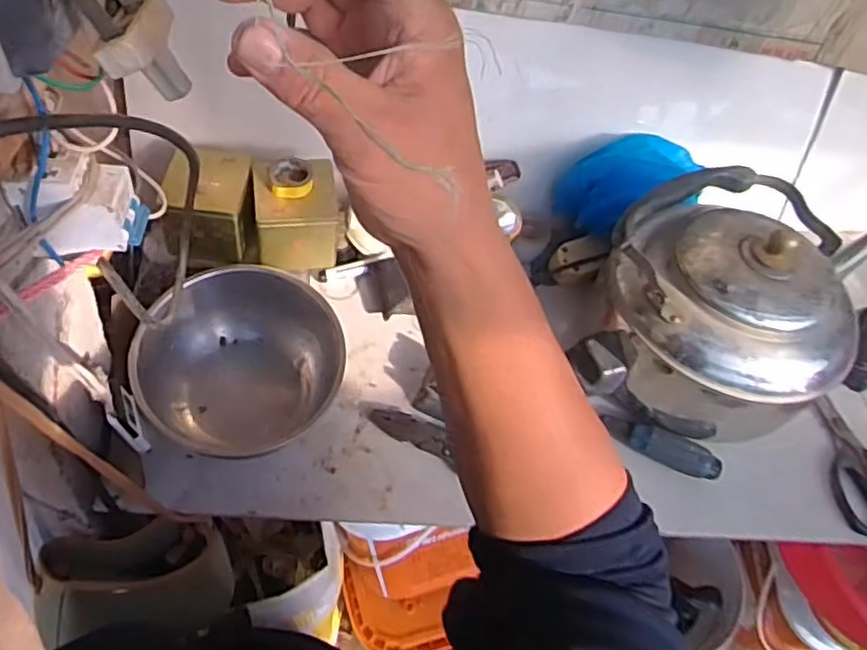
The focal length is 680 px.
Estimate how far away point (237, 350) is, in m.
0.61
